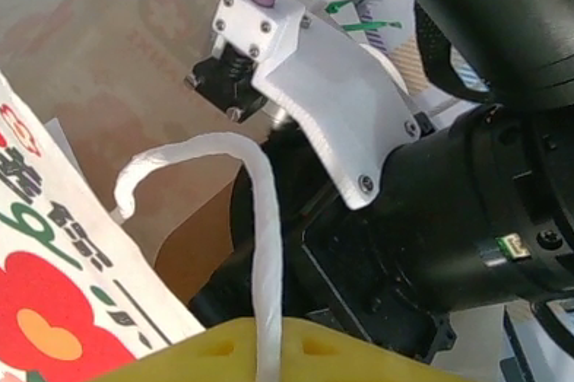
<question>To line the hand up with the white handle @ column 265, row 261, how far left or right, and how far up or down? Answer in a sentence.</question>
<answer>In the wrist camera view, aligning the jaws with the white handle @ column 265, row 261 takes a move of 0 millimeters to the left and 17 millimeters up.</answer>
